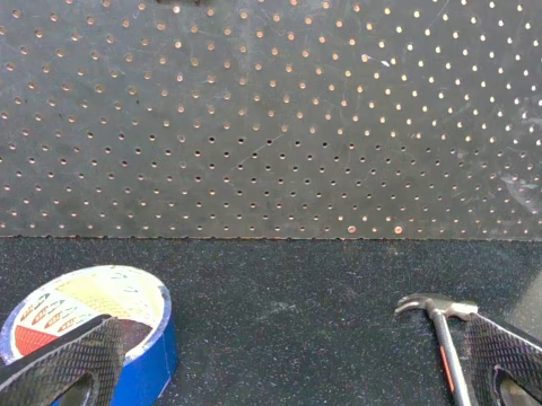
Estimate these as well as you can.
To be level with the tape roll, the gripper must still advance 12 cm.
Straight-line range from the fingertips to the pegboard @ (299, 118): 25 cm.
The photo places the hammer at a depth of 31 cm.
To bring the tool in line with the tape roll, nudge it left.
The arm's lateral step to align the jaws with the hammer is 12 cm to the right.
